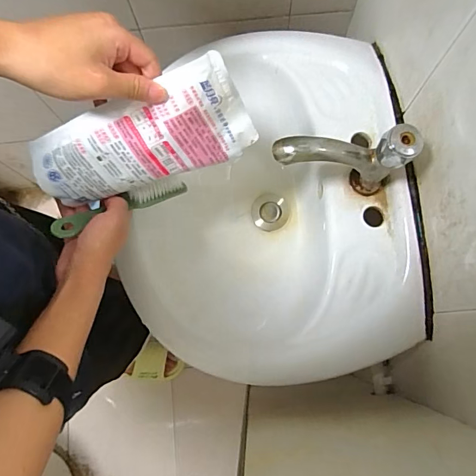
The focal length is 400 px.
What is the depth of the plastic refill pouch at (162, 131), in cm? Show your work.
Endpoints: (44, 192), (239, 93)
Real size ~ 21.7 cm
Size in pixels = sqrt((239 - 44)**2 + (192 - 93)**2) = 219 px
Depth = focal length * real size / size in pixels = 400 * 21.7 / 219 = 39.6 cm
